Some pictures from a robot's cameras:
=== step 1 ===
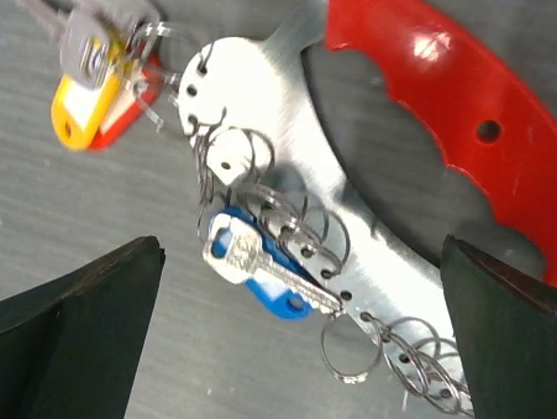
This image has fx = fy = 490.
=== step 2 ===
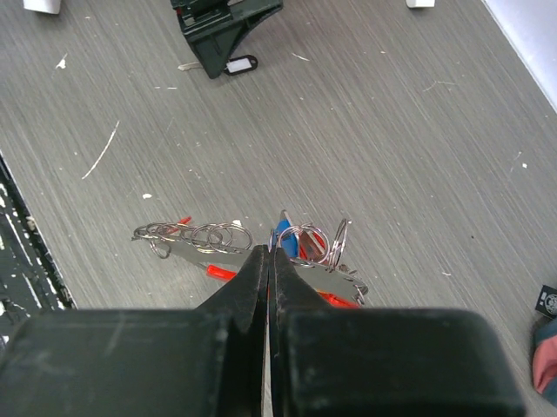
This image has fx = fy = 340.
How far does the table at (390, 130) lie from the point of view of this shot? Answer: 45.7 centimetres, roughly.
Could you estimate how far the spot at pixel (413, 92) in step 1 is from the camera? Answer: Approximately 13.0 centimetres.
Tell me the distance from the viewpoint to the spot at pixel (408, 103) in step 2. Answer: Roughly 47.0 centimetres from the viewpoint.
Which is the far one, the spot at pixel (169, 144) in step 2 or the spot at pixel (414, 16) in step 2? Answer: The spot at pixel (414, 16) in step 2 is deeper.
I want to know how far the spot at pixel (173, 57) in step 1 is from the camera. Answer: I'd estimate 15.8 centimetres.
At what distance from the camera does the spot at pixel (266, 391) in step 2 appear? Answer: Estimated at 8.2 centimetres.
